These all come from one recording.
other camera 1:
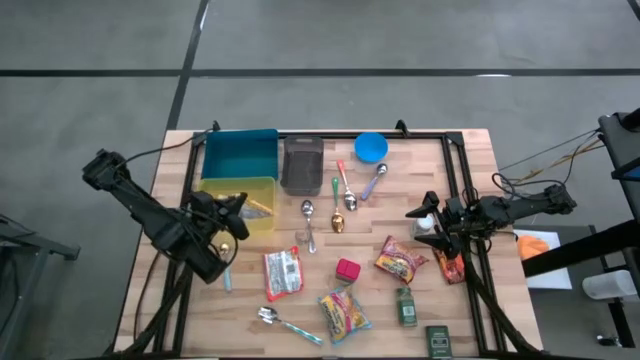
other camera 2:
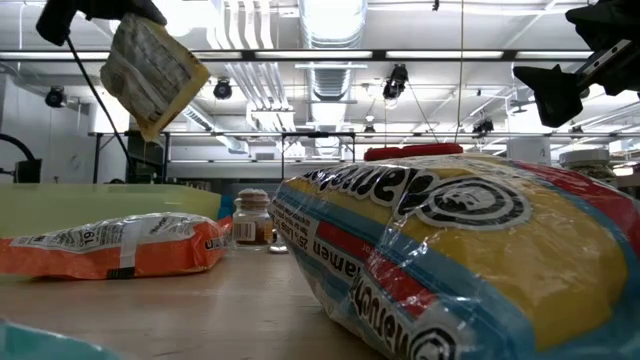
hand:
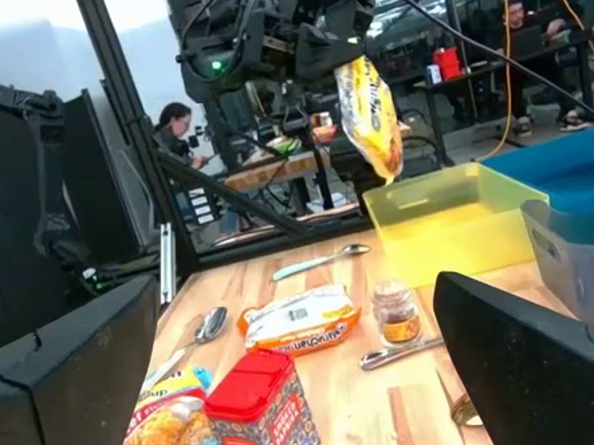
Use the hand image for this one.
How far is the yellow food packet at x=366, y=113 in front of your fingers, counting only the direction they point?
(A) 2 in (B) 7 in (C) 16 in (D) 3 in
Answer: C
